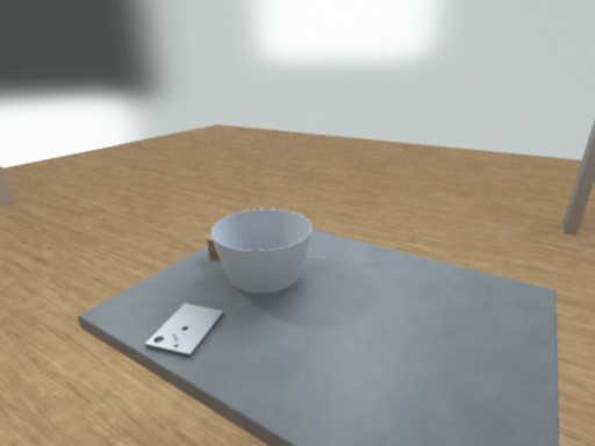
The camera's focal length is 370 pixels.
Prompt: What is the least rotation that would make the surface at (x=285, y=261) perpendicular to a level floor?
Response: 12°.

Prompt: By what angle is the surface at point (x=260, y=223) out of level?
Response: 78°.

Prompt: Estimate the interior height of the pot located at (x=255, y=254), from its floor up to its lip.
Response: 10.2 centimeters.

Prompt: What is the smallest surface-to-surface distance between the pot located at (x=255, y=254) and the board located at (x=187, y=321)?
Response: 7.3 centimeters.

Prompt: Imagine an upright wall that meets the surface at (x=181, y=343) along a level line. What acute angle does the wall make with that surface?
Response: 89°.

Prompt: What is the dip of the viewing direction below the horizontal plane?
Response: 24°.

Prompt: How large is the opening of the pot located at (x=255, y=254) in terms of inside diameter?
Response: 20.1 centimeters.

